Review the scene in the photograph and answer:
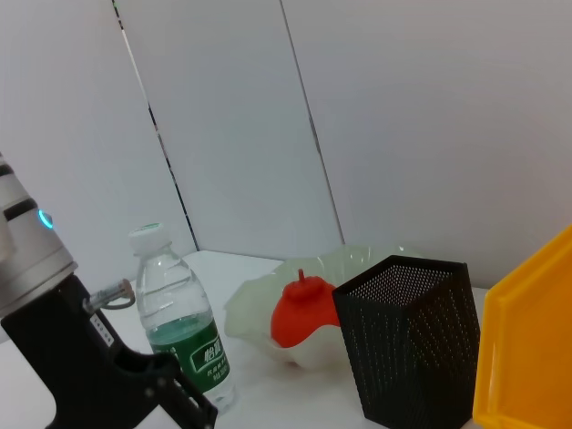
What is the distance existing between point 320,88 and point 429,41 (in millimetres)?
164

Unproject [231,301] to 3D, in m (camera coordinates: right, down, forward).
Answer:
(-0.059, 0.095, 0.599)

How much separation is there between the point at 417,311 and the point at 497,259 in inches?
9.68

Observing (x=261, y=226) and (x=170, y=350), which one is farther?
(x=261, y=226)

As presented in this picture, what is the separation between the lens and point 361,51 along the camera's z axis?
0.595 metres

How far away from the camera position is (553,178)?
1.620 ft

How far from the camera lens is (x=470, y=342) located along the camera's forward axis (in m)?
0.398

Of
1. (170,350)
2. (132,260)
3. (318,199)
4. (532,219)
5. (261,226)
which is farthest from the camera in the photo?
(132,260)

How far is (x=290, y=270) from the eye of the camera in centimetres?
65.6

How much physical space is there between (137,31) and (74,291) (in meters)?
0.687

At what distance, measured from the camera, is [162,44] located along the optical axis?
0.882 m

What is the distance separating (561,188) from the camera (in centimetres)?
49.1

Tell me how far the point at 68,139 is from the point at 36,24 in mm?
182

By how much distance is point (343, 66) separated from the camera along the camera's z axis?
2.036ft

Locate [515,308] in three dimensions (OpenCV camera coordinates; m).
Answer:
(0.133, 0.054, 0.320)

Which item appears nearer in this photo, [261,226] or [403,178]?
[403,178]

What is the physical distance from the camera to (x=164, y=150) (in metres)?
1.011

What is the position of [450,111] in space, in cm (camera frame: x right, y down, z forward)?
(16.1, -10.1, 54.3)

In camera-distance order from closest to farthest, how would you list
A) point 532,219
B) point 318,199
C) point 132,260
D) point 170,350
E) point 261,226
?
point 170,350 → point 532,219 → point 318,199 → point 261,226 → point 132,260

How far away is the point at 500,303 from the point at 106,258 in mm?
780

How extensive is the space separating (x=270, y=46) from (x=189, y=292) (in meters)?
0.360

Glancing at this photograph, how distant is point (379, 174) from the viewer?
2.112ft
